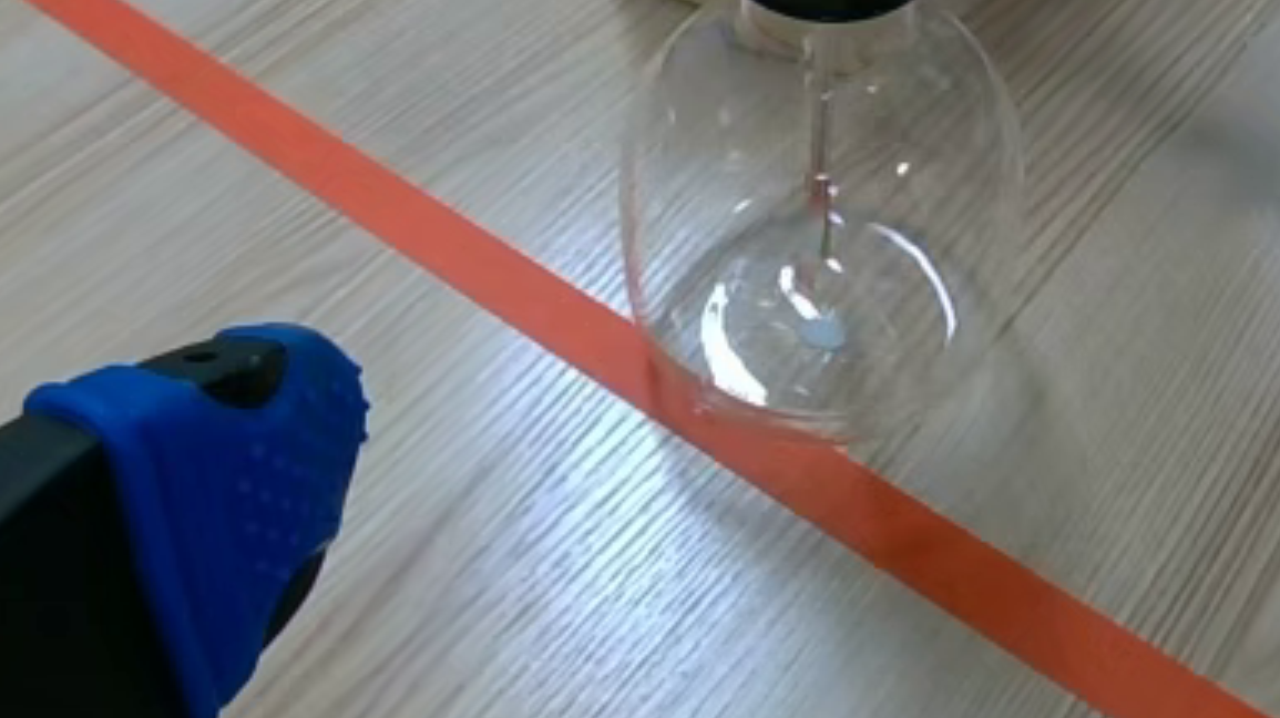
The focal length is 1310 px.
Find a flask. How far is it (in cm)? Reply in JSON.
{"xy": [822, 134], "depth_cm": 26.6}
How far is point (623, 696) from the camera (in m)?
0.282
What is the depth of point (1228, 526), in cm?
30.4
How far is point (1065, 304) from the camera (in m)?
0.345
